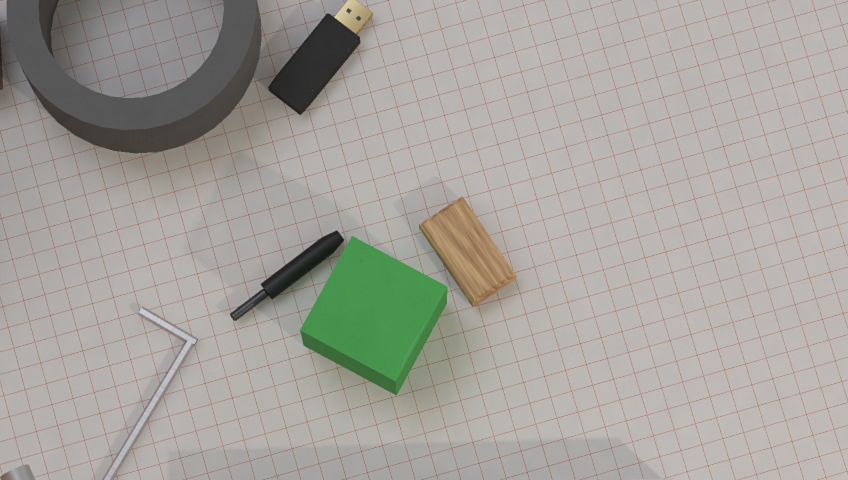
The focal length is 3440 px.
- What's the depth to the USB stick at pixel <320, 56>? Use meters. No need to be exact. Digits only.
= 1.4
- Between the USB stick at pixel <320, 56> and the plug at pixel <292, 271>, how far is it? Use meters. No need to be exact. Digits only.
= 0.1
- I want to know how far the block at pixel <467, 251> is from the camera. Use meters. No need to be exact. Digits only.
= 1.4
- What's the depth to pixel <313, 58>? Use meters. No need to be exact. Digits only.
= 1.4
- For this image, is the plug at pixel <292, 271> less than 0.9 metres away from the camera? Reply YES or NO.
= NO.
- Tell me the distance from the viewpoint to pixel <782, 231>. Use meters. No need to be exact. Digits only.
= 1.4
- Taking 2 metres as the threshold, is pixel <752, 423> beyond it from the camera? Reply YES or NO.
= NO.
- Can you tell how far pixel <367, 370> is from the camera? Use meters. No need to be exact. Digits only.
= 1.4
